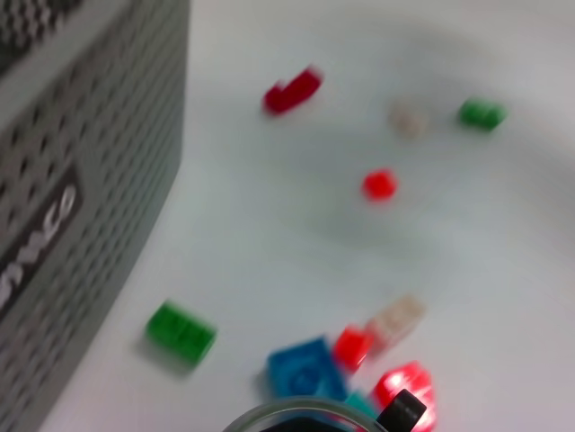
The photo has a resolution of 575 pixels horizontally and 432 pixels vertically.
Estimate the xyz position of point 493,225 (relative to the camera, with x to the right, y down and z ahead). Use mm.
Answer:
(141, 4, 366)

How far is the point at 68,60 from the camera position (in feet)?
0.50

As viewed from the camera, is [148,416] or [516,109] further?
[516,109]

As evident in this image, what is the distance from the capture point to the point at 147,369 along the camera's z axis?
0.27 m

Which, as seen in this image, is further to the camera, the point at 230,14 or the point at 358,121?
the point at 230,14

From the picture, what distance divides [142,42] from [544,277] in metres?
0.27

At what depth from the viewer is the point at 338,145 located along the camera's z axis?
1.301 ft

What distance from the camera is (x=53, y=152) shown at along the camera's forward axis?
173mm

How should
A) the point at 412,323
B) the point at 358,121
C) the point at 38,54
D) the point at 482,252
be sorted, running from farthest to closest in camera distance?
the point at 358,121, the point at 482,252, the point at 412,323, the point at 38,54

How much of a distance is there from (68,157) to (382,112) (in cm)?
29.5

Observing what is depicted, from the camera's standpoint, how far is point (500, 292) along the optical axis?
1.084 ft

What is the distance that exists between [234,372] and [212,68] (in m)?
0.26

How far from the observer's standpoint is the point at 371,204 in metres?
0.36

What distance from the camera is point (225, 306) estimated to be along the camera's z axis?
29.8 cm

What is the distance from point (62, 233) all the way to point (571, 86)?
46.5cm

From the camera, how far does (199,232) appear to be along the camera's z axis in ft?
1.07

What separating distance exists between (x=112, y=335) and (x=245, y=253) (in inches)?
3.43

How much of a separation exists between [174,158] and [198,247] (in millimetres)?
53

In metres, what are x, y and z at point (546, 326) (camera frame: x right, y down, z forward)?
(0.153, 0.062, 0.320)

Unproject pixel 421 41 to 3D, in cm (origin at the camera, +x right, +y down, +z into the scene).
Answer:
(12.8, -16.3, 50.5)

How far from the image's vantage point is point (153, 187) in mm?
286

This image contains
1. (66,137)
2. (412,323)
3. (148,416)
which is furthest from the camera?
(412,323)
